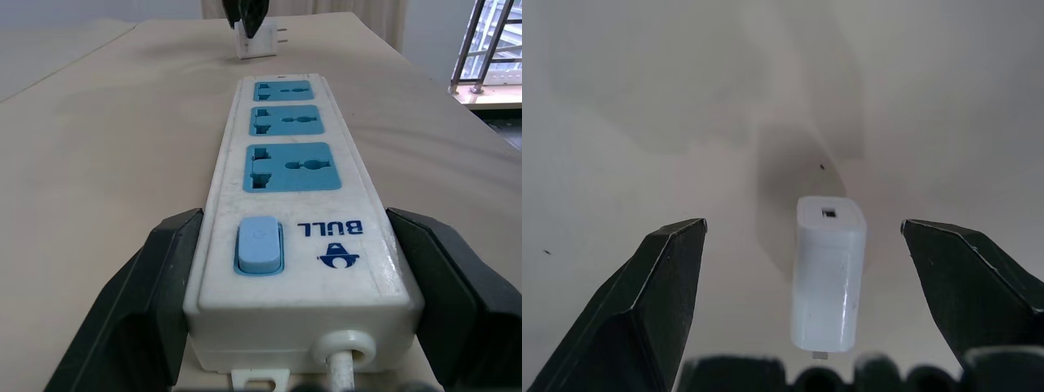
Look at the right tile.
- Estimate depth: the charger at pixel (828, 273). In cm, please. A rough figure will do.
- The charger at pixel (828, 273) has a depth from the camera of 11 cm.
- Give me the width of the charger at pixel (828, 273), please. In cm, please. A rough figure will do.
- The charger at pixel (828, 273) is approximately 2 cm in width.
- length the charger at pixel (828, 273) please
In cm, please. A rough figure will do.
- Physically, the charger at pixel (828, 273) is about 6 cm in length.
